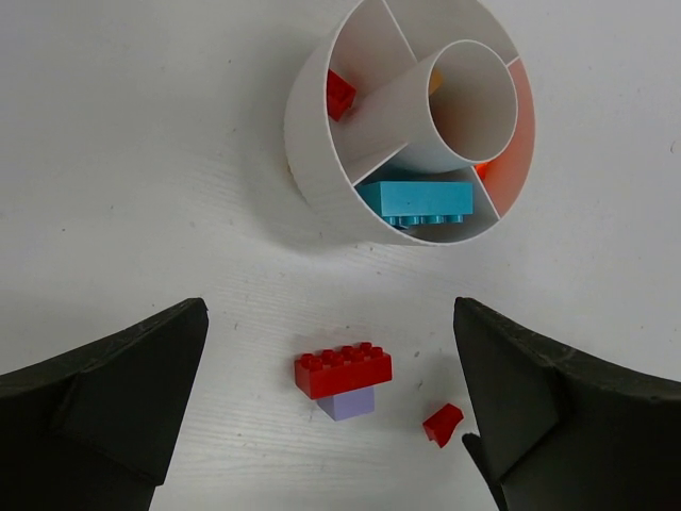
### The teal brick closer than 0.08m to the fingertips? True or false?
false

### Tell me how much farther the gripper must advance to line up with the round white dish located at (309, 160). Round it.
0.11m

